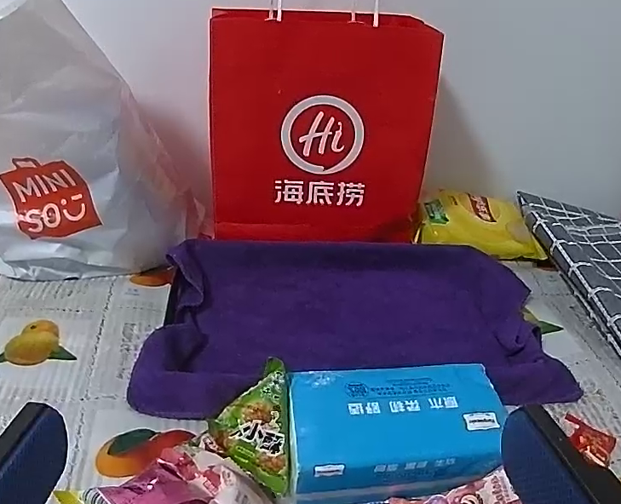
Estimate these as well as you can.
The range from the camera to pixel (619, 49) is 639 millimeters.
Comparing how far the red paper bag @ (324, 127) and the blue tissue pack @ (393, 424) are from the camera, the nearer is the blue tissue pack.
In this photo, of pixel (124, 355) and the purple towel @ (345, 313), the more distant one is the purple towel @ (345, 313).
Weighing pixel (272, 403) against the white plastic bag @ (38, 177) for camera distance, the nearer is pixel (272, 403).
Of pixel (14, 69) and pixel (442, 88), the camera is closer to pixel (14, 69).
Pixel (389, 343) lies at roughly 481 millimeters from the camera.
Straight-line distance, the purple towel @ (345, 313) to the white plastic bag @ (38, 177): 333 millimeters.
